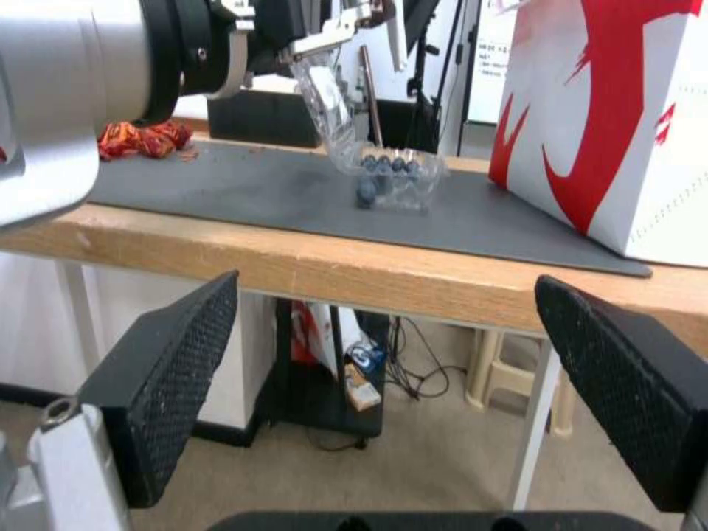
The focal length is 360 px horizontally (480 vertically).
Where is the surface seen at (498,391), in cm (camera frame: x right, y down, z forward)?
(59.4, 38.7, 147.5)

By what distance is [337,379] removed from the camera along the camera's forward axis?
1.241 metres

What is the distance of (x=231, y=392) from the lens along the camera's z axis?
44.13 inches

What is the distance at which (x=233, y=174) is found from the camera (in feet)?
1.426

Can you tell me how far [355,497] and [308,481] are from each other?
14.7 centimetres

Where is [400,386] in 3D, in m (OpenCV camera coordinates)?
(0.181, 0.360, 1.443)

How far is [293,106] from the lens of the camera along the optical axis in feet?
2.356

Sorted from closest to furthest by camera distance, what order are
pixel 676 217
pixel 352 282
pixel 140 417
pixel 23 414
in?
1. pixel 140 417
2. pixel 352 282
3. pixel 676 217
4. pixel 23 414

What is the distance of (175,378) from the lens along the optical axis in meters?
0.081

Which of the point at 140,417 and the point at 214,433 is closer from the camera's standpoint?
the point at 140,417

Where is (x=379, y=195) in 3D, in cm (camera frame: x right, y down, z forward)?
(2.3, -5.1, 34.5)

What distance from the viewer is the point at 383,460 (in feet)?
3.796

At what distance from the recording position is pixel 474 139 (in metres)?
2.767

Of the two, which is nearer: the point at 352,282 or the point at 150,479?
the point at 150,479

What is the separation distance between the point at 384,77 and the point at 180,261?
8.835ft

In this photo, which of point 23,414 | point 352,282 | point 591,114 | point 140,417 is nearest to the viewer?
point 140,417

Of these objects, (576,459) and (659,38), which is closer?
(659,38)

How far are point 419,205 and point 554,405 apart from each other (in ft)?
4.080

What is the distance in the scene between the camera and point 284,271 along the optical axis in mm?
243

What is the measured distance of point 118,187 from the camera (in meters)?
0.339

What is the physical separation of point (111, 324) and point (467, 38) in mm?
2411

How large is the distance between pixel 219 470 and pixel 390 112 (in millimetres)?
2218

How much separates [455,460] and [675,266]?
102.3cm
